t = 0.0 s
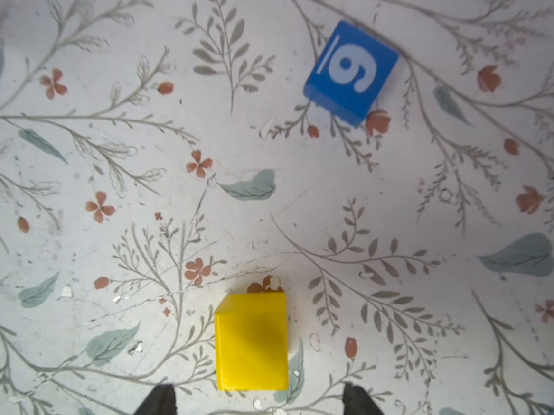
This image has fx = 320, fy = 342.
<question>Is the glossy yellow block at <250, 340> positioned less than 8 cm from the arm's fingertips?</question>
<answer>yes</answer>
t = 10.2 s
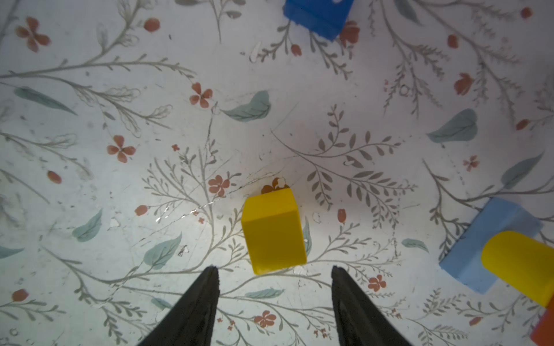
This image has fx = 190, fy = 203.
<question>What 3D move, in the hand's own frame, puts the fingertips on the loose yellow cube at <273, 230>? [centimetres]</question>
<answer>0.0 cm to the right / 1.7 cm up / 1.2 cm forward</answer>
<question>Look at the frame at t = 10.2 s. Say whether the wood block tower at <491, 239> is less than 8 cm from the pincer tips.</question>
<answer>no</answer>
